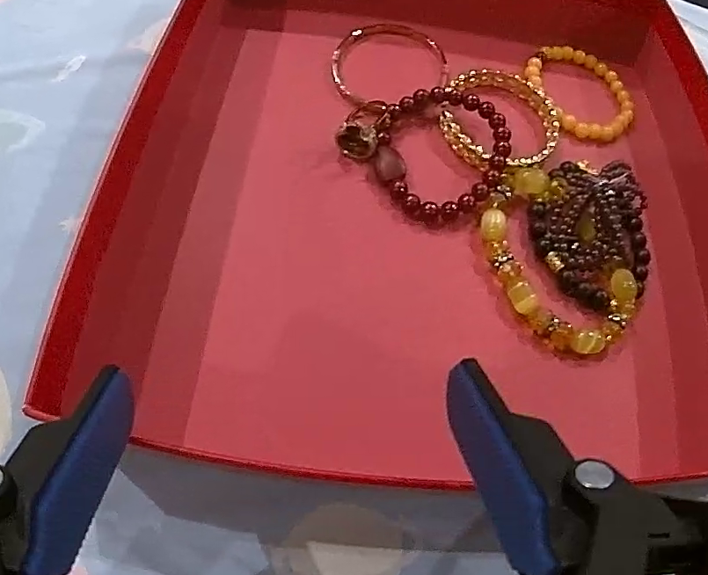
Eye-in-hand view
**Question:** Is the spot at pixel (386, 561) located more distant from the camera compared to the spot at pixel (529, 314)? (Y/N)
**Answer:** N

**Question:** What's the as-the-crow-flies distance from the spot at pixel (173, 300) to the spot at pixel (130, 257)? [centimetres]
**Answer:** 2.3 cm

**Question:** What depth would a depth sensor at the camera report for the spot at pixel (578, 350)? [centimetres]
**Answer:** 18.8 cm

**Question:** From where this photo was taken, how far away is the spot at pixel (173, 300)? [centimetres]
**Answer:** 18.4 cm

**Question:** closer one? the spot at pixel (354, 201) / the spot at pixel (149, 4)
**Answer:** the spot at pixel (354, 201)

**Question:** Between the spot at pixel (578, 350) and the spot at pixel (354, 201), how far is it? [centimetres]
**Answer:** 10.3 cm

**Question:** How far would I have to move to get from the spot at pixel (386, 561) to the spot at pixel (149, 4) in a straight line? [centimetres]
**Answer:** 28.9 cm

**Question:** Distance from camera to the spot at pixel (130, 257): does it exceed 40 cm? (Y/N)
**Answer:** N

